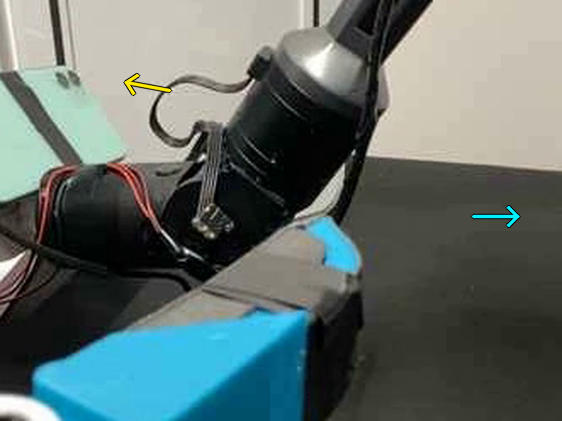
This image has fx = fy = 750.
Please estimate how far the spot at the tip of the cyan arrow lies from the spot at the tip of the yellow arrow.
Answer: 350 mm
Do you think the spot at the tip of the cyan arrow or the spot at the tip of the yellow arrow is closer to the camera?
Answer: The spot at the tip of the yellow arrow
